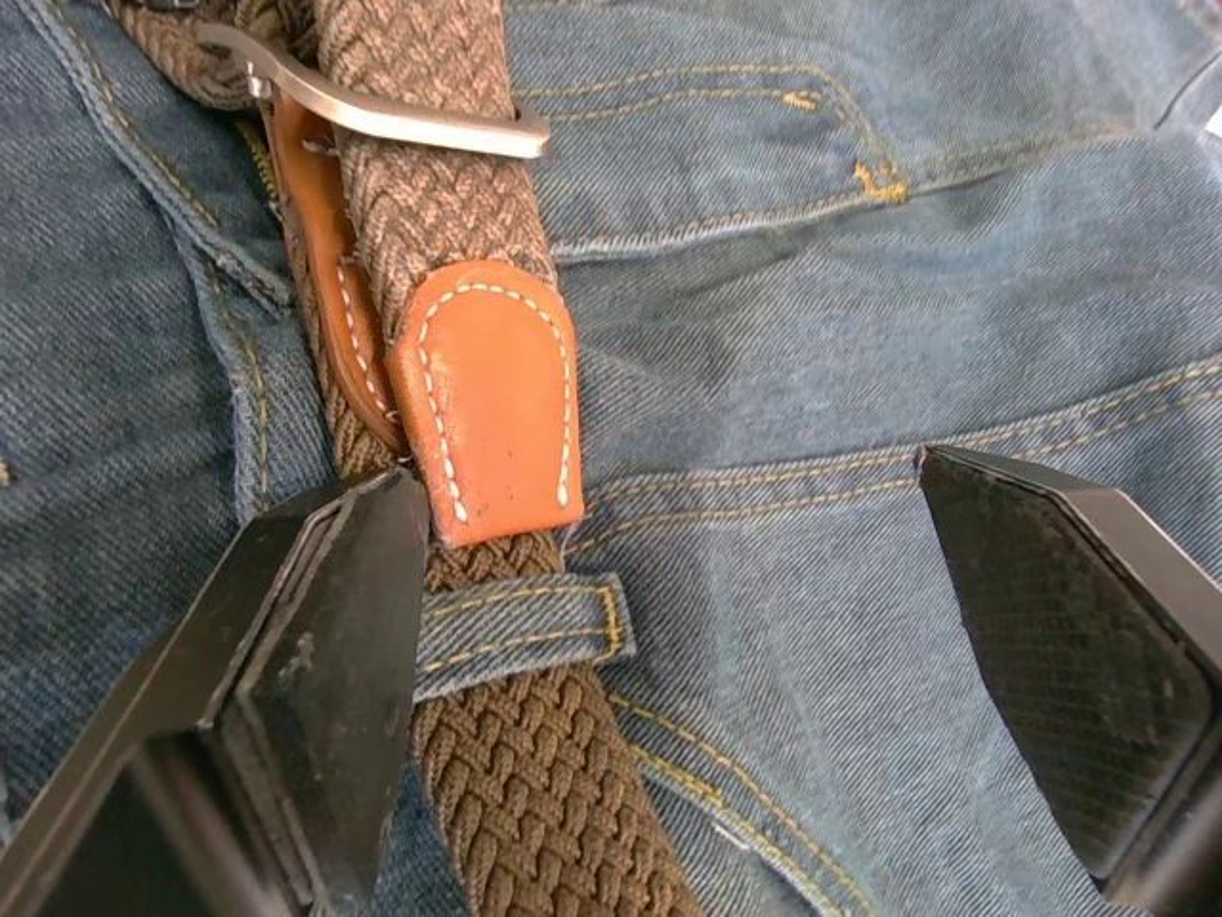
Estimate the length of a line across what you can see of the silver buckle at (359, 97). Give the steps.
True size ≈ 4.3 cm
Edge pixels: (245, 66), (545, 148)
Size in the image = √((545 - 245)² + (148 - 66)²) = 311 px
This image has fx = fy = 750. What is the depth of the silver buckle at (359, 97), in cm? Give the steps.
Depth = focal length × true size / size in the image = 750 × 4.3 / 311 = 10.4 cm
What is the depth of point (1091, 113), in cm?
22.4
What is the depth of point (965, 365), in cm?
18.8
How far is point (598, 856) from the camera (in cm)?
9.2
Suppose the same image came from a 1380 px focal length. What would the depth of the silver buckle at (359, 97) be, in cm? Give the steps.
Depth = focal length × true size / size in the image = 1380 × 4.3 / 311 = 19.1 cm
